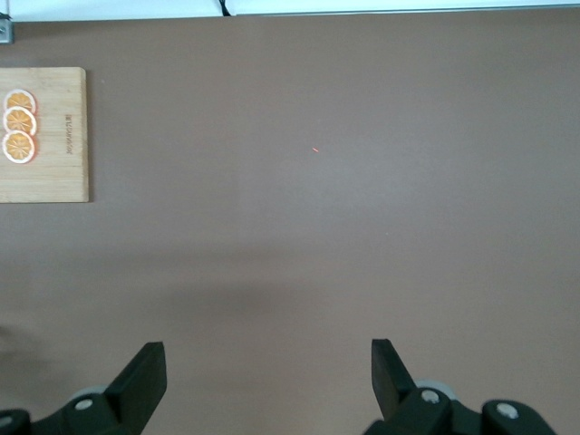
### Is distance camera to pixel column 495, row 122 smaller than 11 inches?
Nope.

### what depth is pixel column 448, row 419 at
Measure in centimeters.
About 9.6 centimeters.

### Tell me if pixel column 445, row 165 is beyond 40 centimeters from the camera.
Yep.

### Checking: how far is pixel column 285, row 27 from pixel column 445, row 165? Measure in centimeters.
About 37.4 centimeters.

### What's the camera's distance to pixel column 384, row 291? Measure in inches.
About 24.8 inches.

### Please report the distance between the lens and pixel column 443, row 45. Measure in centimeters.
About 60.9 centimeters.

